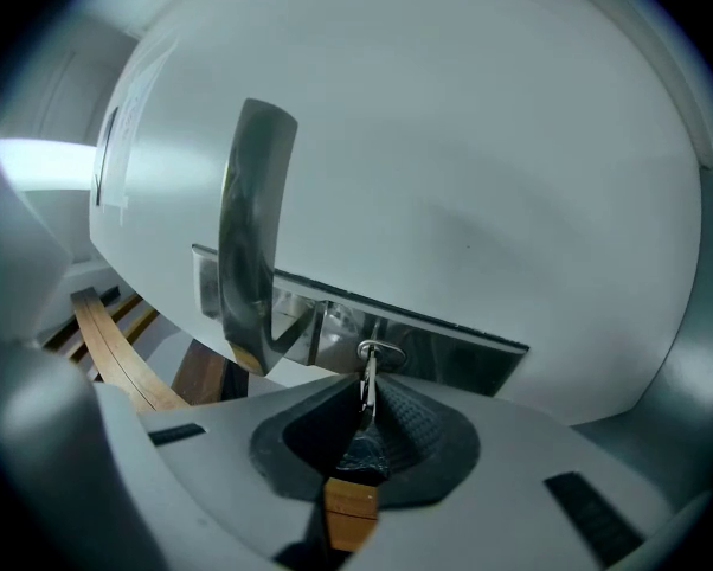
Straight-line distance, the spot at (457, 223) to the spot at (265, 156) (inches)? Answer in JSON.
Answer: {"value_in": 4.5}
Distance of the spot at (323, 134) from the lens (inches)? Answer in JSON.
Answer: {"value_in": 4.0}
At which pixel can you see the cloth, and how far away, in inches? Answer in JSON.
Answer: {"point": null, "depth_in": null}
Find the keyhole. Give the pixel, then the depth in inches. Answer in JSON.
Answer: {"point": [378, 352], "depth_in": 5.3}
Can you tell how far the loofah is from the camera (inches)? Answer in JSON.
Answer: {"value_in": null}
